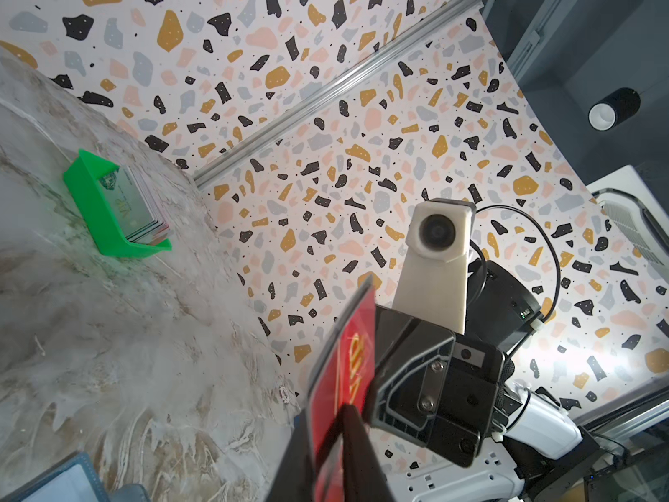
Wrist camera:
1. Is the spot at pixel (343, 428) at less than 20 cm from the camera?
yes
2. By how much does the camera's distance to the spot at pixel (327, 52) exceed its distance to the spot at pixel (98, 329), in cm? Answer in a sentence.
The range offset of the spot at pixel (327, 52) beyond the spot at pixel (98, 329) is 42.4 cm.
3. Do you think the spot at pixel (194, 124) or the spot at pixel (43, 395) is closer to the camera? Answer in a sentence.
Comparing the spot at pixel (194, 124) with the spot at pixel (43, 395), the nearer to the camera is the spot at pixel (43, 395).
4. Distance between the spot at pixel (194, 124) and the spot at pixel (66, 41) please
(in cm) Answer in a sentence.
The segment joining the spot at pixel (194, 124) and the spot at pixel (66, 41) has a length of 26.0 cm.
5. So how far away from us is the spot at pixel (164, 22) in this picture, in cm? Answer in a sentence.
The z-distance from the camera to the spot at pixel (164, 22) is 47.7 cm.
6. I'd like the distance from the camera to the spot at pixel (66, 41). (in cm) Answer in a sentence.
From the viewpoint of this photo, the spot at pixel (66, 41) is 42.7 cm away.
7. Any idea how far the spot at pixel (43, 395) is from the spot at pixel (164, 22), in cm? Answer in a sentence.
The spot at pixel (43, 395) and the spot at pixel (164, 22) sit about 53.5 cm from each other.
